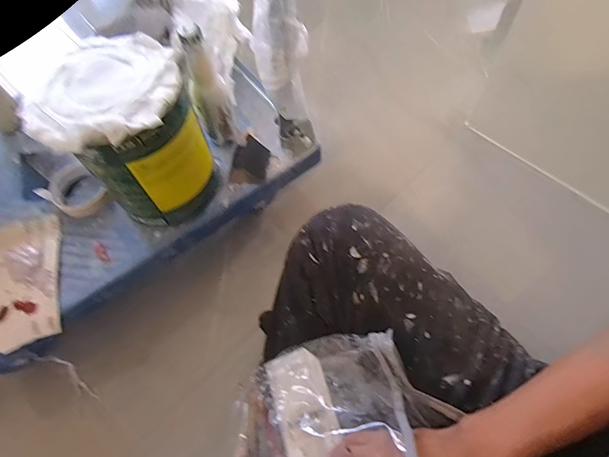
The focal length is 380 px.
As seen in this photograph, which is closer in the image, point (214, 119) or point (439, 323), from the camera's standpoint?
point (439, 323)

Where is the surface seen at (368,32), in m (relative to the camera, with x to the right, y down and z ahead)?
(0.163, -0.498, 0.973)

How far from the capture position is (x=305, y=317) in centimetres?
48.2

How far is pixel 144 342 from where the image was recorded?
703 millimetres

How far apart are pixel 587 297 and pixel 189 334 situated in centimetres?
69.8

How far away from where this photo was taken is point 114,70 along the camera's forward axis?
44.6 centimetres

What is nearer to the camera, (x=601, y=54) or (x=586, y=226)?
(x=601, y=54)

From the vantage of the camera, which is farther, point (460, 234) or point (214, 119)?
point (460, 234)

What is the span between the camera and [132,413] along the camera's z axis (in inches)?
25.73

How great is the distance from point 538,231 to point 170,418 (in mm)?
749

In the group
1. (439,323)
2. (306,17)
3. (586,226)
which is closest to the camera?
(439,323)

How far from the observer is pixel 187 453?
647 mm

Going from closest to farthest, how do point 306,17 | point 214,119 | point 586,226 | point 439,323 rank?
point 439,323
point 214,119
point 586,226
point 306,17

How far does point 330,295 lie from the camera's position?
1.529 feet

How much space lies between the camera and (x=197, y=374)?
0.705 metres

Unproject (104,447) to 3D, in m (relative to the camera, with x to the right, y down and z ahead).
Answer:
(-0.318, 0.347, 0.606)

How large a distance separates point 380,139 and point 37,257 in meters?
0.659

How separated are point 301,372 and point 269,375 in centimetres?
4.6

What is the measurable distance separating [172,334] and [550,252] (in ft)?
2.328

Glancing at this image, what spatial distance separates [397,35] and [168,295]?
32.14 inches

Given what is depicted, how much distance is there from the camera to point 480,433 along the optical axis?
14.32 inches

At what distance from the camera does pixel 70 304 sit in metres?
0.531

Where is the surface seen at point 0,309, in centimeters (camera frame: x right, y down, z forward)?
(-41.4, 11.0, 52.0)
